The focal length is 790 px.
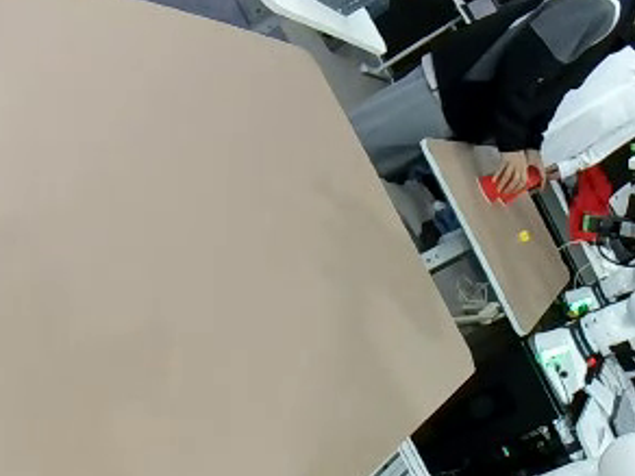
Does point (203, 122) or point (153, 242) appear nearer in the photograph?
point (153, 242)

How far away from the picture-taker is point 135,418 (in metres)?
0.547

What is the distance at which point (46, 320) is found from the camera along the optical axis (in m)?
0.523

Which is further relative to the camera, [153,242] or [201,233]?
[201,233]

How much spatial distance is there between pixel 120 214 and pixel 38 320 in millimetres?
159

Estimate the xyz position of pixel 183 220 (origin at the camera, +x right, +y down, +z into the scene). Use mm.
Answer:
(-124, -18, 728)

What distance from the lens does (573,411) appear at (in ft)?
7.298

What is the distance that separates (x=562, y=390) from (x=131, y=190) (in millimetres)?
1685

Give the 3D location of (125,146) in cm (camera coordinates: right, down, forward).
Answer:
(-17.6, -8.6, 70.9)

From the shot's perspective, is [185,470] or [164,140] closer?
[185,470]

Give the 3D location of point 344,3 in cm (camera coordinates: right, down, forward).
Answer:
(4.5, -47.2, 154.0)

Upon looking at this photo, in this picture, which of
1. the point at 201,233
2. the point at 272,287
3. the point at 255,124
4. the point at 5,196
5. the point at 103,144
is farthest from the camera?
the point at 255,124

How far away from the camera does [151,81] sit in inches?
31.68

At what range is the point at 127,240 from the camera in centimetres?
64.3

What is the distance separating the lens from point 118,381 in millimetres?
551

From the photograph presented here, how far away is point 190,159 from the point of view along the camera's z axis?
0.797m

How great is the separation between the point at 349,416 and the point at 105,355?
0.323 m

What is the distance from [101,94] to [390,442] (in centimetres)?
48.0

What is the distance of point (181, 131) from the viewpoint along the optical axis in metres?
0.809

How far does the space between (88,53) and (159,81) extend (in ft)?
0.343

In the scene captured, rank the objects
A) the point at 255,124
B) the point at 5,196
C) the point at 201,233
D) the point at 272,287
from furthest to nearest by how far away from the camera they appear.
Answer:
1. the point at 255,124
2. the point at 272,287
3. the point at 201,233
4. the point at 5,196

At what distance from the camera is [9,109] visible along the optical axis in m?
0.598

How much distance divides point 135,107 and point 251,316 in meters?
0.234
